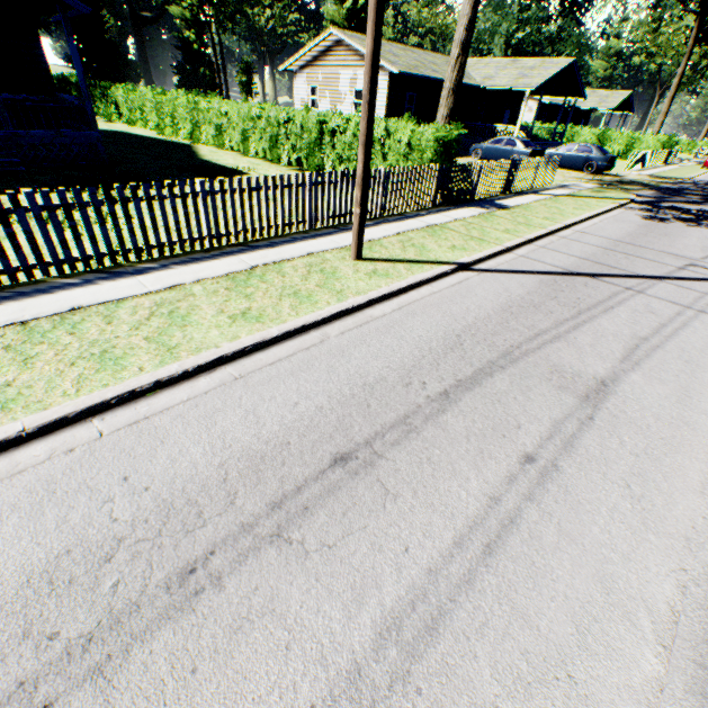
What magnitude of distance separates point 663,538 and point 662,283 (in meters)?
6.98

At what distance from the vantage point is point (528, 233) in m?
9.77

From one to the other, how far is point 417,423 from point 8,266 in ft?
20.4

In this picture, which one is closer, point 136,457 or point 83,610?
point 83,610

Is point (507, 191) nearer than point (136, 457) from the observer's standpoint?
No

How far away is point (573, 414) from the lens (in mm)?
3981

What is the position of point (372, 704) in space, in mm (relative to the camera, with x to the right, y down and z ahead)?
(96, 1881, 1931)

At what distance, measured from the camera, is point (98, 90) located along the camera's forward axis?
29284mm

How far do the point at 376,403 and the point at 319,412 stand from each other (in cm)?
63

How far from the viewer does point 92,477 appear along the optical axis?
2926 mm

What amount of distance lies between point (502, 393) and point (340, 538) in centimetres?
256

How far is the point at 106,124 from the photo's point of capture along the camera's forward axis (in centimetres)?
2681

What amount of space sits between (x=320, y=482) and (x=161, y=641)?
139 centimetres

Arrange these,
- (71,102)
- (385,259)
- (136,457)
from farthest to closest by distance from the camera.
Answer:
(71,102) > (385,259) > (136,457)

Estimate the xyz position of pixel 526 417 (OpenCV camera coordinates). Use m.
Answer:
(1.86, 0.68, 3.90)

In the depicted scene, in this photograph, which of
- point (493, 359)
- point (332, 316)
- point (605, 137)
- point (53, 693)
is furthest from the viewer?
point (605, 137)

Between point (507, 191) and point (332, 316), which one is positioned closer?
point (332, 316)

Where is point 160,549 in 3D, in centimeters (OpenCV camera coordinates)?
(-135, 136, 250)

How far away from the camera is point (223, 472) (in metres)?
3.06

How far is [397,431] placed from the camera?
11.8 ft

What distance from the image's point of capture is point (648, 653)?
2.21 metres

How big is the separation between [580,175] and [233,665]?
28658 millimetres

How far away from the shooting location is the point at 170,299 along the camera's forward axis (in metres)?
5.24
